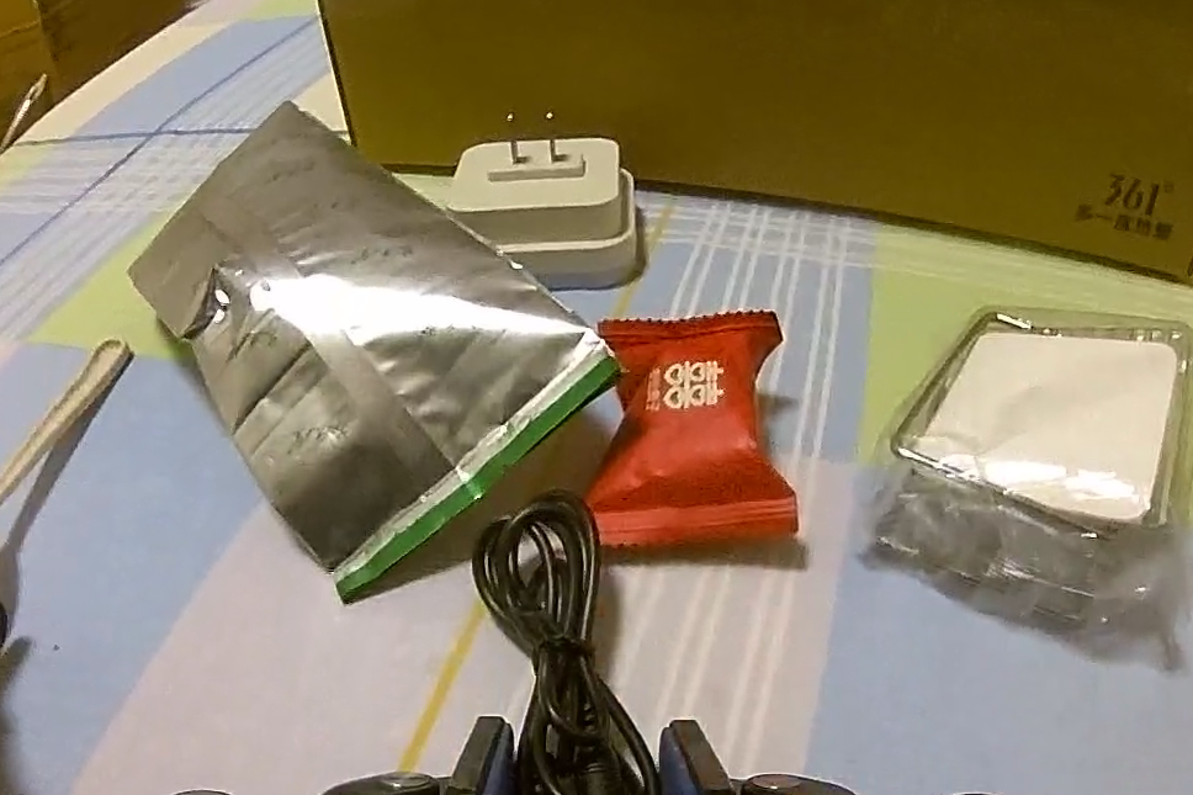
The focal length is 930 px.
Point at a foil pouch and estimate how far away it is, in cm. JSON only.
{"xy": [358, 358], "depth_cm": 20.9}
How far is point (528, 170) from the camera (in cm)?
28.4
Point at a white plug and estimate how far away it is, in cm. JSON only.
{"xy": [547, 197], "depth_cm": 27.7}
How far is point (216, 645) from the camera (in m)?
0.200
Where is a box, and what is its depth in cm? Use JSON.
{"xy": [789, 38], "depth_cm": 26.7}
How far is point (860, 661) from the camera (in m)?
0.187
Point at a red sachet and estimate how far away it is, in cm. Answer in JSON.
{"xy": [696, 433], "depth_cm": 20.5}
